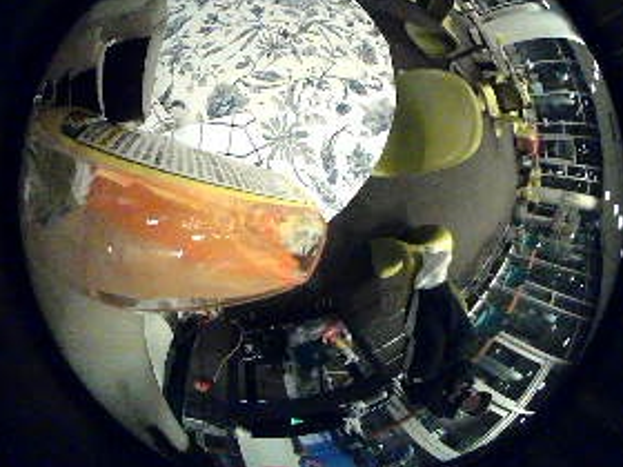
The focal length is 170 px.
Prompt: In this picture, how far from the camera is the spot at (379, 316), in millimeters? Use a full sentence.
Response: The camera is separated from the spot at (379, 316) by 1837 mm.

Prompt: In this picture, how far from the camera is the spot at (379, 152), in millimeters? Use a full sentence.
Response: The camera is separated from the spot at (379, 152) by 350 mm.

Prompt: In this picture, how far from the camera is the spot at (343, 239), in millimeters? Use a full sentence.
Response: The camera is separated from the spot at (343, 239) by 1363 mm.

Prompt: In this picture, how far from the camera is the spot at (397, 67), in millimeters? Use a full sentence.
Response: The camera is separated from the spot at (397, 67) by 961 mm.

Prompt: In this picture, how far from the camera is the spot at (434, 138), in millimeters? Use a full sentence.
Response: The camera is separated from the spot at (434, 138) by 490 mm.

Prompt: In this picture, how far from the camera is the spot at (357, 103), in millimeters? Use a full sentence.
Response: The camera is separated from the spot at (357, 103) by 299 mm.

